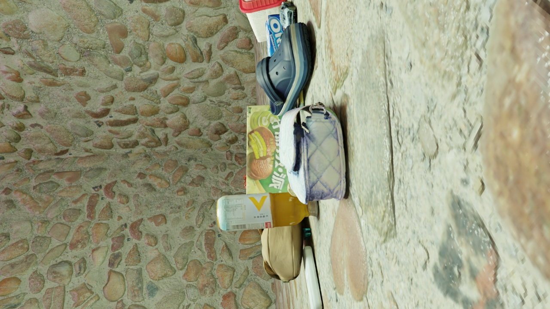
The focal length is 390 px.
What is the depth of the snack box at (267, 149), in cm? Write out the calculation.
Opposite edges: (265, 105), (267, 192)
True size ≈ 19.7 cm
Size in the image = √((267 − 265)² + (192 − 105)²) = 87 px
Depth = focal length × true size / size in the image = 390 × 19.7 / 87 = 88.3 cm
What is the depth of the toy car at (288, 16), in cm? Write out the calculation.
Opposite edges: (284, 1), (284, 29)
True size ≈ 6.1 cm
Size in the image = 29 − 1 = 28 px
Depth = focal length × true size / size in the image = 390 × 6.1 / 28 = 85.0 cm
